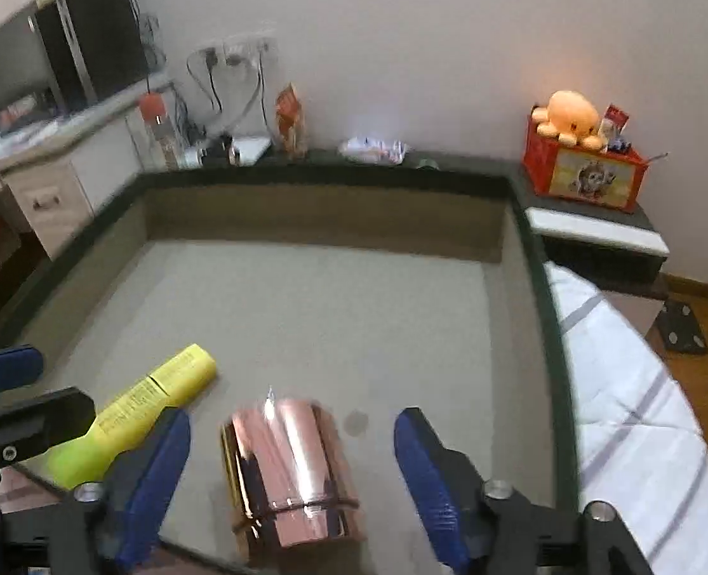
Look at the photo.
farther from lens, the orange plush toy near (570, 115) or the shiny copper-coloured box near (298, 472):
The orange plush toy
the tray floor near (361, 313) z distance from camera:
22.7 centimetres
farther from viewpoint the point at (213, 368) vs the point at (216, 487):
The point at (213, 368)
the point at (325, 357) depth estimate:
20.3 centimetres
the point at (278, 27) depth:
93.6 centimetres
measured distance the orange plush toy near (570, 115) to the point at (341, 124):
66.7 centimetres
camera depth of the point at (127, 247):
26.6 centimetres
camera depth of the point at (341, 124):
113.0 centimetres
